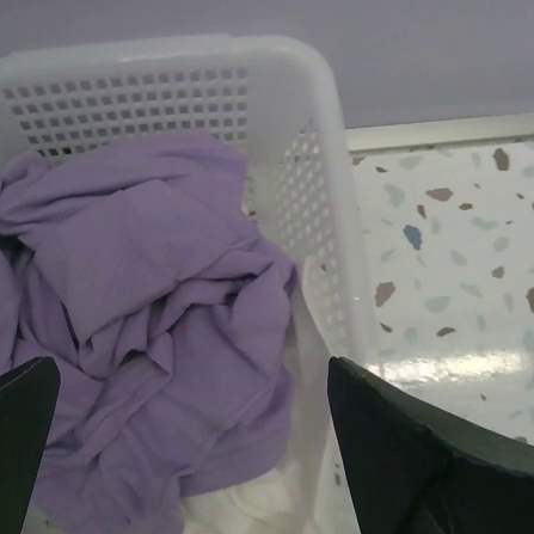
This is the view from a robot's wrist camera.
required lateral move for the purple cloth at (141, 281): Left.
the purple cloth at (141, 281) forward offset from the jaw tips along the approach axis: 0.099 metres.
